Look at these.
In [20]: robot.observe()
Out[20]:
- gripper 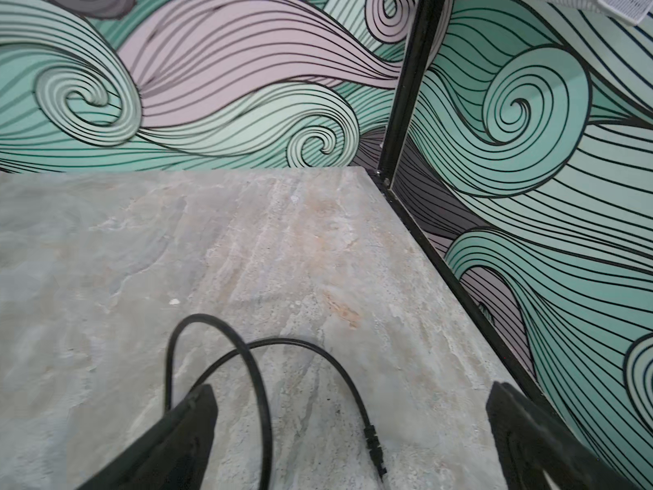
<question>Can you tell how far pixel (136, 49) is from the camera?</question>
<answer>The depth is 39.0 centimetres.</answer>
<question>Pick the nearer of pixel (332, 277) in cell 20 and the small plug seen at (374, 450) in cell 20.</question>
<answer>That would be the small plug seen at (374, 450) in cell 20.</answer>
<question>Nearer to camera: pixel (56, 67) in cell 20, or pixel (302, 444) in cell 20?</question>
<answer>Pixel (302, 444) in cell 20 is the nearer one.</answer>
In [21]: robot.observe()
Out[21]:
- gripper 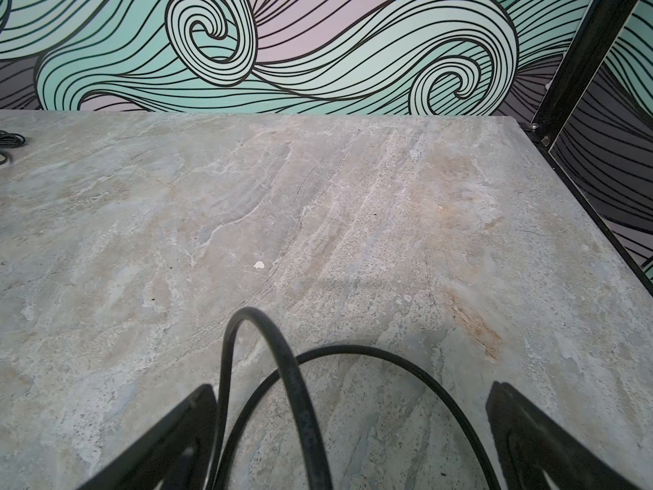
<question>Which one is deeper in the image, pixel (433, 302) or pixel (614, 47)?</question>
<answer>The farther one is pixel (614, 47).</answer>
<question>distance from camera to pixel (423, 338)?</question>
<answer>I'd estimate 18.9 centimetres.</answer>
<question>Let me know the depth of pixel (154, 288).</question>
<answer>Pixel (154, 288) sits about 22.9 centimetres away.</answer>
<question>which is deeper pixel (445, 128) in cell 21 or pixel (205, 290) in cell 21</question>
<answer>Pixel (445, 128) in cell 21 is further away.</answer>
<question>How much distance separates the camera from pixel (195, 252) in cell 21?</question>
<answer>Around 25.1 centimetres.</answer>
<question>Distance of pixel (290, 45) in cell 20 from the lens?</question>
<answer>It's roughly 42.3 centimetres from the lens.</answer>
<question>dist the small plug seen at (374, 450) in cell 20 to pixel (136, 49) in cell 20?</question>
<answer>The distance is about 51.9 centimetres.</answer>
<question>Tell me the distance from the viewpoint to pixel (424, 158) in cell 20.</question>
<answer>Looks like 48.4 centimetres.</answer>
